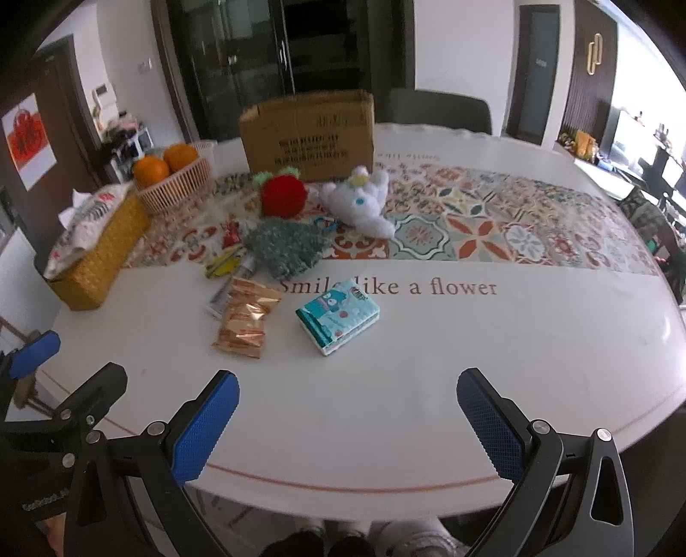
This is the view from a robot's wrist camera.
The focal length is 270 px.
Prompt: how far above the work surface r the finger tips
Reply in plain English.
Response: The fingertips are 4.8 inches off the work surface.

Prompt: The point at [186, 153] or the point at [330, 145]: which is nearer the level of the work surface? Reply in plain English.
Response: The one that's lower is the point at [330, 145].

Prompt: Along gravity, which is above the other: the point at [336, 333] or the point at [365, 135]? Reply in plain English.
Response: Of the point at [336, 333] and the point at [365, 135], the point at [365, 135] is higher.

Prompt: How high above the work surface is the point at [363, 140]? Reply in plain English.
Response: Measured up from the work surface, the point at [363, 140] is at 3.2 inches.

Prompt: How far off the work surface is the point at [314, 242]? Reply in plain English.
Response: Measured up from the work surface, the point at [314, 242] is at 1.3 inches.

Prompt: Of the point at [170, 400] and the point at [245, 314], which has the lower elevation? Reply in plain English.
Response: Of the point at [170, 400] and the point at [245, 314], the point at [170, 400] is lower.

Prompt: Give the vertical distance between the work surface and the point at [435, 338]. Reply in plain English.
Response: Measured up from the work surface, the point at [435, 338] is at 0.0 inches.

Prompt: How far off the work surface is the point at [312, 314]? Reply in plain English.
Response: The point at [312, 314] is 1.1 inches above the work surface.

